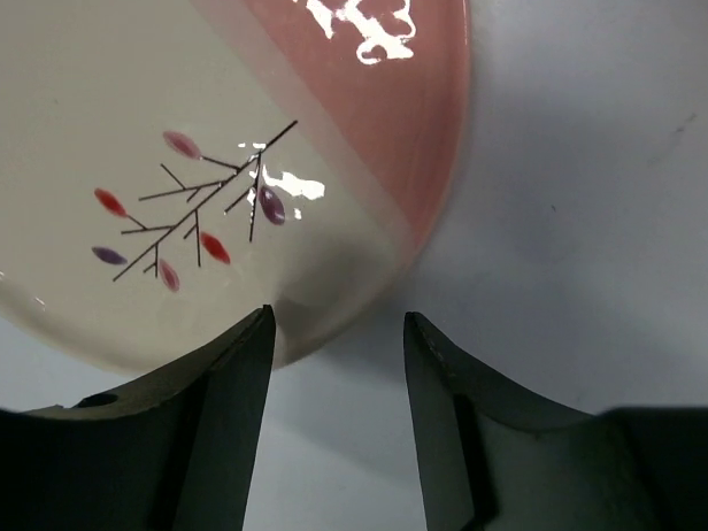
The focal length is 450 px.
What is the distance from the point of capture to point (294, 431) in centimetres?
18.2

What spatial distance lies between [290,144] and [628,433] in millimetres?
121

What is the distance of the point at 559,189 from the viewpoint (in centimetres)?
13.2

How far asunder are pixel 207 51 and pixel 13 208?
96 millimetres

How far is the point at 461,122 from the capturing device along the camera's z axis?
12.9cm

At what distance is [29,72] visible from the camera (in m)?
0.14

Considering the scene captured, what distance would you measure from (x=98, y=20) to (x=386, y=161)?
9.7 cm

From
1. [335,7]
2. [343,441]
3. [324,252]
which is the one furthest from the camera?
[343,441]

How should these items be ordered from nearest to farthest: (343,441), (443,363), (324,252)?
(443,363), (324,252), (343,441)

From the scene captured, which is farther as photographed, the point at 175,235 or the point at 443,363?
the point at 175,235

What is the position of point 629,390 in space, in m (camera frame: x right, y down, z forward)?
(0.092, 0.042, 0.149)

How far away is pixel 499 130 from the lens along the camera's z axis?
129 mm

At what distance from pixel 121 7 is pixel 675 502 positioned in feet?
0.54

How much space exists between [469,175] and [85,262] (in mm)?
139

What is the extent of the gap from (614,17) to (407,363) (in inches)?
4.42

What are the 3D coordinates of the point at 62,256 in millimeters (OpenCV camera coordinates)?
(-108, -3, 166)

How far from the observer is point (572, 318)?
5.67 inches

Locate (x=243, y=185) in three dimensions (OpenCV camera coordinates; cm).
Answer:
(-3.5, -2.5, 14.3)

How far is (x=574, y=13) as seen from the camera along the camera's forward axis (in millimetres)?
116

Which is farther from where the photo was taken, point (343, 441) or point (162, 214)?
point (343, 441)

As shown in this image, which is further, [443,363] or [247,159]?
[247,159]

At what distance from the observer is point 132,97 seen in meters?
0.14

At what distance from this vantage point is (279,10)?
0.405ft
